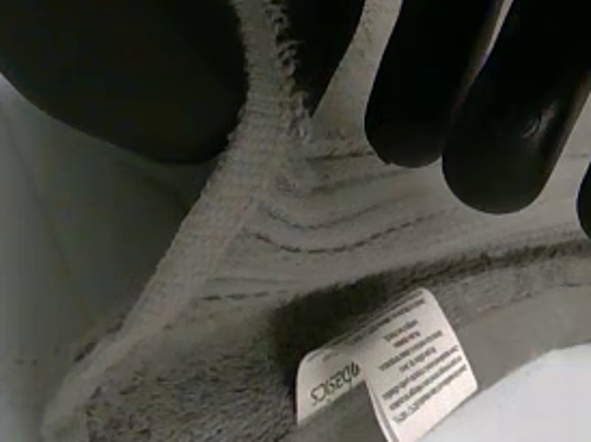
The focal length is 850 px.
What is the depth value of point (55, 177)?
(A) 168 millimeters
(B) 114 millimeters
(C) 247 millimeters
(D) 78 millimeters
A
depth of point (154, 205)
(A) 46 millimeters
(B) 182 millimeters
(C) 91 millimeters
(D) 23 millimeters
B
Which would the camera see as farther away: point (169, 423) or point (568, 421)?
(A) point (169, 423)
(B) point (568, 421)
B
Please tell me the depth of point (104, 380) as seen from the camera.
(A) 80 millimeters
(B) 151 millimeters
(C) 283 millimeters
B
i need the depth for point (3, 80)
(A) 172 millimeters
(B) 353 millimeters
A
